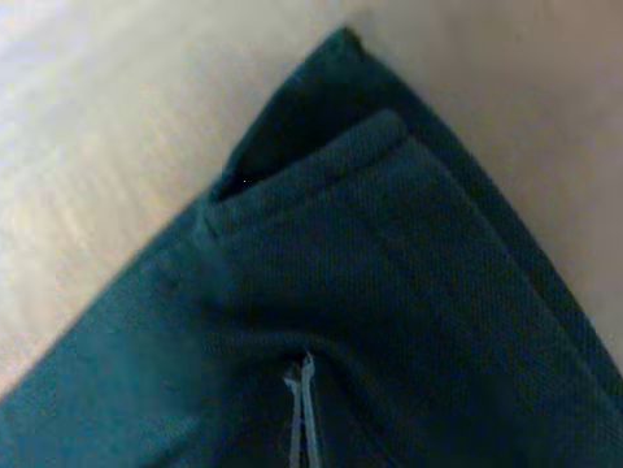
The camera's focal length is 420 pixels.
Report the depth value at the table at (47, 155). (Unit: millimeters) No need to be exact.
Depth: 124 mm.

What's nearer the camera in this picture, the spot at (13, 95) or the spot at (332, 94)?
Should be the spot at (332, 94).

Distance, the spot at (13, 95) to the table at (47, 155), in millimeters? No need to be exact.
24 mm or so.

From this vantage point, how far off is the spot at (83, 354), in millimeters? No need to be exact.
Roughly 120 mm from the viewpoint.

